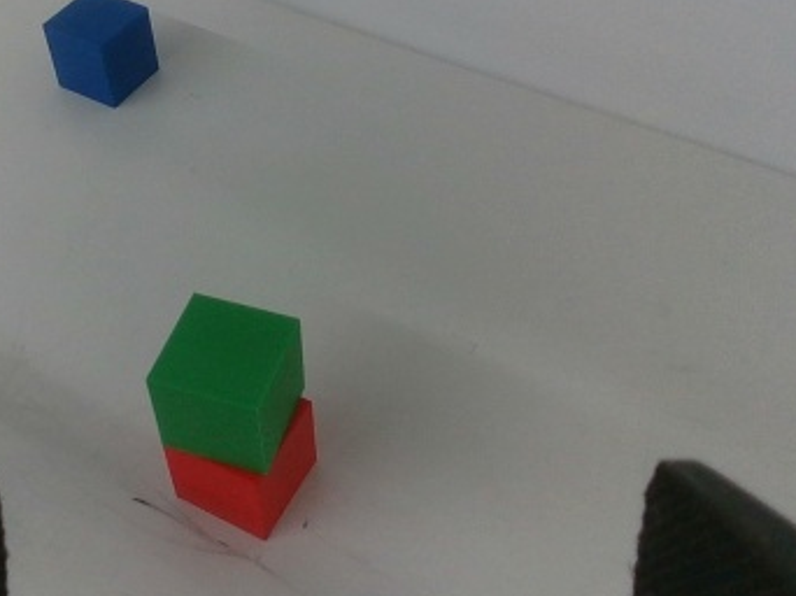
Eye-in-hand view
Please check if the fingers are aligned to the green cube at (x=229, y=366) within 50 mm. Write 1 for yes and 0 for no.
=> 0
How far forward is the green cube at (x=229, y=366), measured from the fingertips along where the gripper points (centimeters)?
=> About 27.8 cm along the axis.
